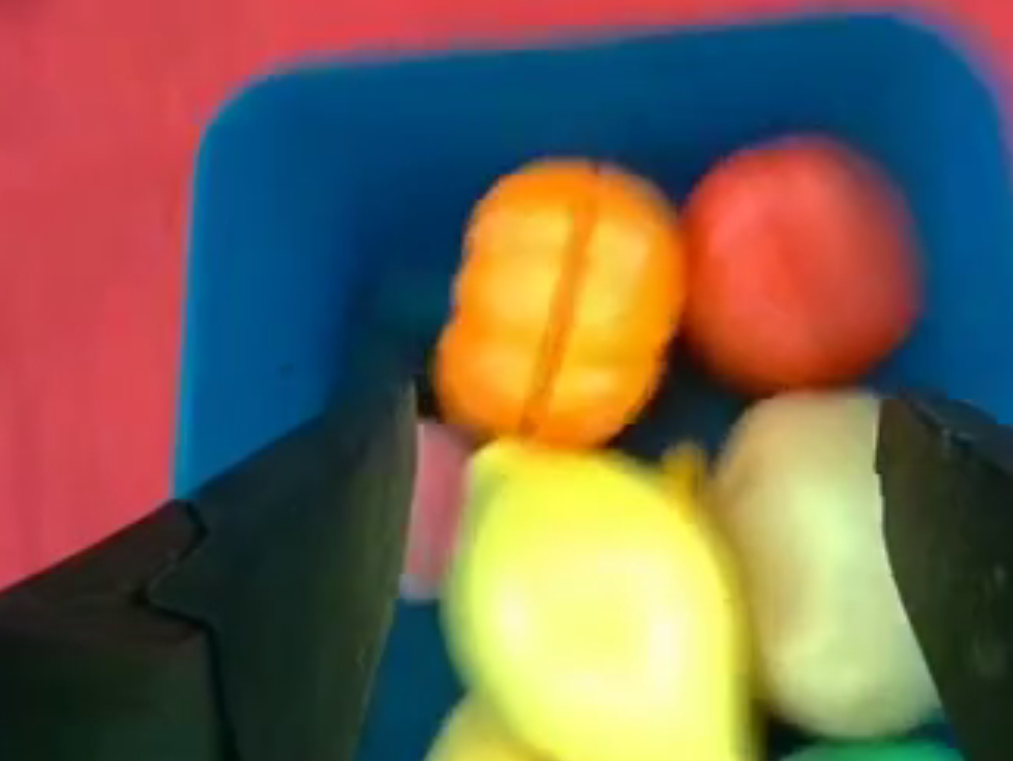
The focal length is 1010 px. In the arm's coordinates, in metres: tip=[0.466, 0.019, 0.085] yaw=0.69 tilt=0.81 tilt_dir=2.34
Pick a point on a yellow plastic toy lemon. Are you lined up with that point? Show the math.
Yellow plastic toy lemon: pixel (596, 594)
Spot straight below the gripper: (653, 513)
Gap right in the picture ≈ -0.009 m
Gap up in the picture ≈ -0.012 m
Picture right, in the arm's axes = (cos(yaw), sin(yaw)) = (cos(0.69), sin(0.69)) = (0.771, 0.637)
Picture up, in the arm's axes = (-sin(yaw), cos(yaw)) = (-0.637, 0.771)
Move = gap right × picture right + gap up × picture up = -0.009 × (0.771, 0.637) + (-0.012) × (-0.637, 0.771) = (0.001, -0.015) m
New position = tip + move = (0.466, 0.019) + (0.001, -0.015) = (0.467, 0.004) m
Distance to move = √(0.001² + (-0.015)²) = 0.015 m
Lined up (within 0.02 m)? 0.015 < 0.02, so yes
